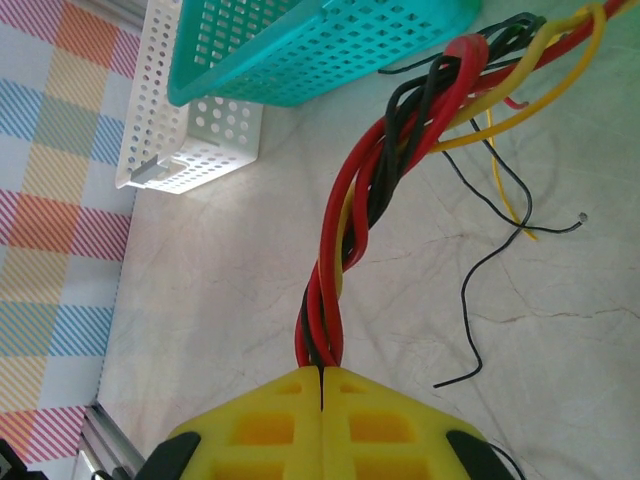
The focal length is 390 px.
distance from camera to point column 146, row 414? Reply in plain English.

It's about 0.500 m away.

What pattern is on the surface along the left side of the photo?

It has a multicoloured checked pattern, with some squares filled with diagonal stripes.

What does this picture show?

It shows a yellow gripper grasping a twisted bundle of coloured cables, with two perforated baskets nearby.

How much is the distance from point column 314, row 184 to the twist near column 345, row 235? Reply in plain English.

Looks like 0.236 m.

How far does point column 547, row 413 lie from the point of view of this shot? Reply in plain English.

That's 0.178 m.

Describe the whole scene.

A yellow gripper holds a twisted bundle of red, black and yellow cables above a pale, marbled surface. A teal basket and a white basket, both perforated, are near the top, and a colourful checked surface runs down the left side. A few thin black and yellow wires hang loose from the bundle or lie near it.

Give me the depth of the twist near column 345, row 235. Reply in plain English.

Approximately 0.100 m.

